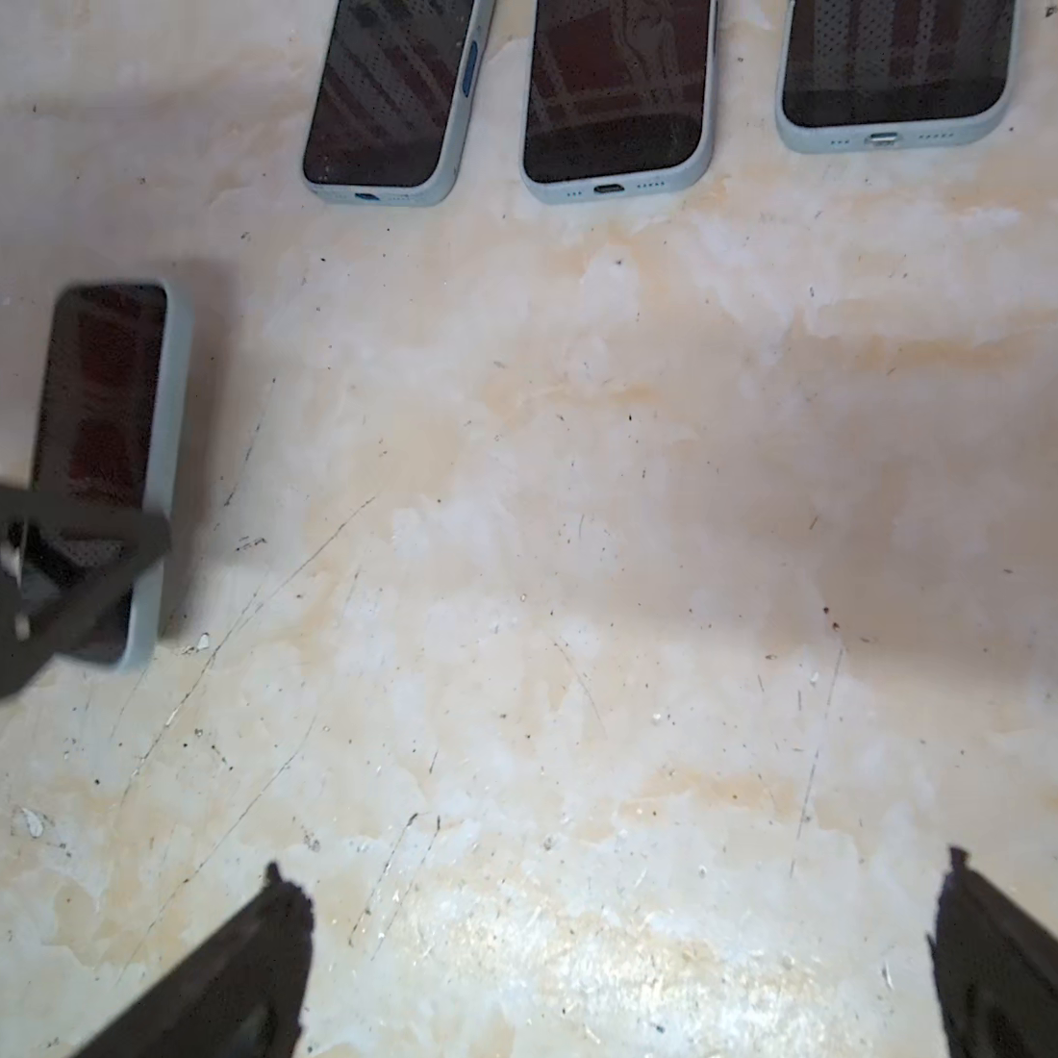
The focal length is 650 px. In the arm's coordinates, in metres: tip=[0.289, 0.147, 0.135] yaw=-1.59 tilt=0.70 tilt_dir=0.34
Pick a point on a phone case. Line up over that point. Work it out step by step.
Phone case: at (342, 193)
Spot straight below the gripper: (723, 798)
Gap right in the picture ≈ -0.150 m
Gap up in the picture ≈ 0.228 m
Picture right, in the arm's axes = (cos(yaw), sin(yaw)) = (cos(-1.59), sin(-1.59)) = (-0.019, -1.000)
Picture up, in the arm's axes = (-sin(yaw), cos(yaw)) = (1.000, -0.019)
Move = gap right * picture right + gap up * picture up = -0.150 * (-0.019, -1.000) + 0.228 * (1.000, -0.019) = (0.231, 0.146) m
Target = tip + move = (0.289, 0.147) + (0.231, 0.146) = (0.520, 0.293) m
Length of the move = sqrt(0.231^2 + 0.146^2) = 0.273 m
Lined up before moving (within 0.02 m)? 0.273 >= 0.02, so no
